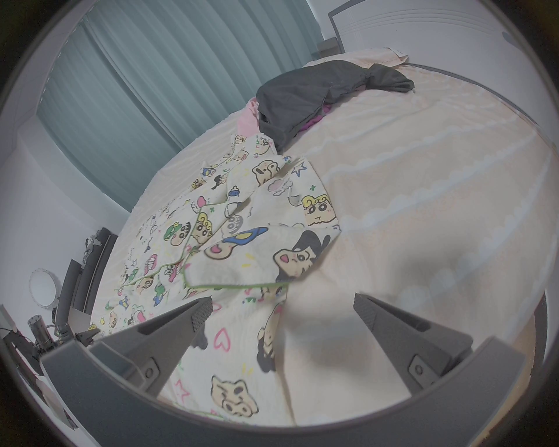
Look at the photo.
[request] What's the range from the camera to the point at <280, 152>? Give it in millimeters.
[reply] about 264 mm
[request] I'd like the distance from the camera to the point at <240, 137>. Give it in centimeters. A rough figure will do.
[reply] about 35 cm
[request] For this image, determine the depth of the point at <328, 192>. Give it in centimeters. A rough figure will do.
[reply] about 16 cm
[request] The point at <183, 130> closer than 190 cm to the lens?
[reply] yes
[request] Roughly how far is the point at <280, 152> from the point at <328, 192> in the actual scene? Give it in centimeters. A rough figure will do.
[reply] about 15 cm
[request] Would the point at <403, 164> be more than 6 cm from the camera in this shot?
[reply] yes
